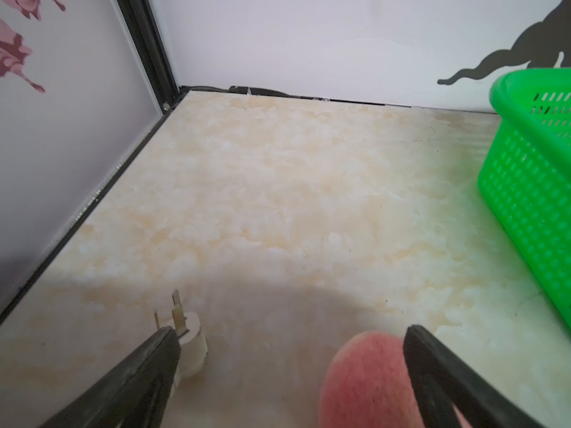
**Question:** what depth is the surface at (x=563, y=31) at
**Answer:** The surface at (x=563, y=31) appears at a camera distance of 12.0 inches.

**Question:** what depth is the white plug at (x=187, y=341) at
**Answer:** The white plug at (x=187, y=341) appears at a camera distance of 5.6 inches.

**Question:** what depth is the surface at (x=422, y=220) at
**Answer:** The surface at (x=422, y=220) appears at a camera distance of 9.3 inches.

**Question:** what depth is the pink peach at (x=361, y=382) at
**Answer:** The pink peach at (x=361, y=382) appears at a camera distance of 4.2 inches.

